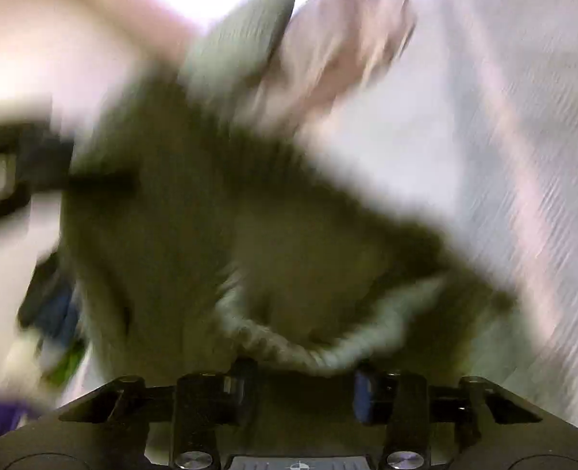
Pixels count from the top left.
Which is the far one, point (x=206, y=379) or point (x=370, y=148)? Reply in plain English.
Point (x=370, y=148) is the more distant one.
If you measured from the camera, would point (x=45, y=86) or point (x=366, y=60) be closer? Reply in plain English.
I'd say point (x=366, y=60).
Estimate how far point (x=543, y=264) lies from point (x=370, y=148) in the physical scene. I need it in centimetres. No need to be exact. Reply in plain English.
They're about 28 cm apart.
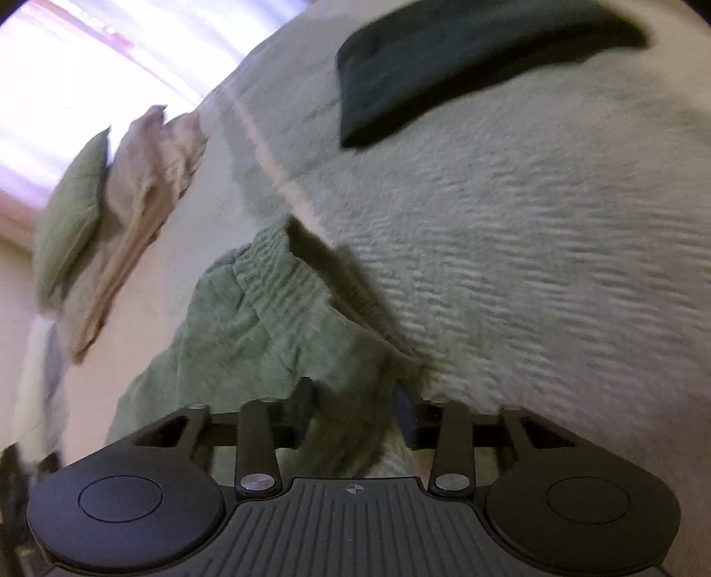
Which is the far one, point (x=444, y=181) or point (x=476, y=285)? Reply in plain English.
Point (x=444, y=181) is the more distant one.
If you measured from the camera, would point (x=259, y=441) or point (x=301, y=288) be closer? Reply in plain English.
I'd say point (x=259, y=441).
Estimate how far point (x=259, y=441) lies from point (x=476, y=285) in the physical scene. I need it in centimetres. No need to be exact. Reply in plain English.
They're about 14 cm apart.
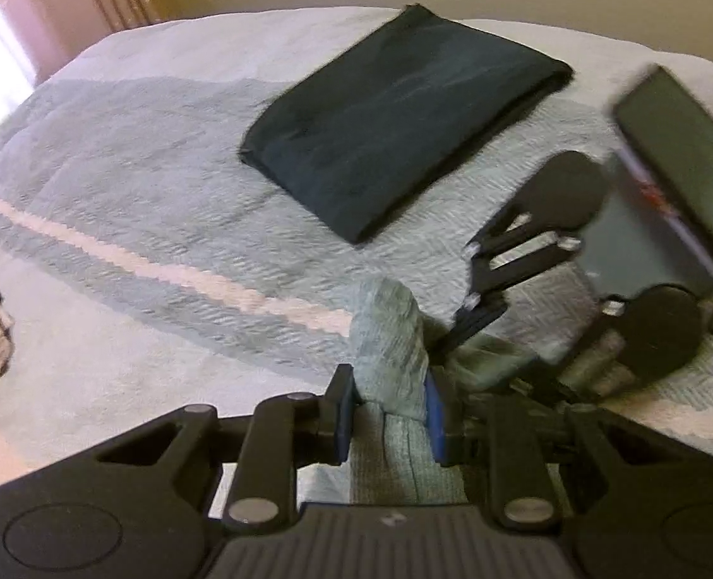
Which is the far one, point (x=233, y=21) or point (x=112, y=322)? Reply in plain English.
Point (x=233, y=21) is the more distant one.
If you measured from the camera, would point (x=336, y=186) or point (x=77, y=117) be closer? Reply in plain English.
I'd say point (x=336, y=186).
Estimate how far point (x=336, y=186) lies from point (x=437, y=149) in the physical scene. I need it in centimetres. No need to be exact. Reply in plain English.
They're about 10 cm apart.
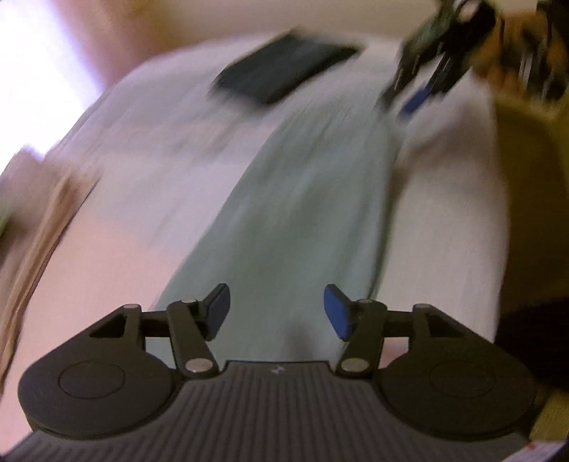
Which is the far one, point (x=472, y=122) or point (x=266, y=53)? Reply in plain English.
Point (x=266, y=53) is the more distant one.
If you measured from the camera, would point (x=455, y=326) or point (x=328, y=330) be closer? Reply in plain English.
I'd say point (x=455, y=326).
Estimate how far point (x=472, y=122) lies from point (x=135, y=212) in the physical scene. I need it in centimetres. No need to be exact. Reply in plain English.
They're about 61 cm apart.
